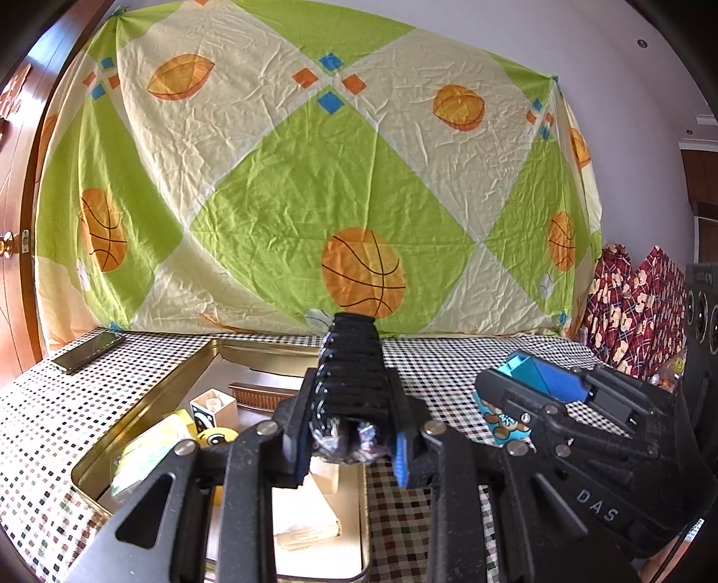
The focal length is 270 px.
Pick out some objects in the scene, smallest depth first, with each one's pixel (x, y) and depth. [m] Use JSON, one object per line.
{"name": "yellow round toy", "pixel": [211, 436], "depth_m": 0.180}
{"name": "brown comb", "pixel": [250, 397], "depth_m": 0.263}

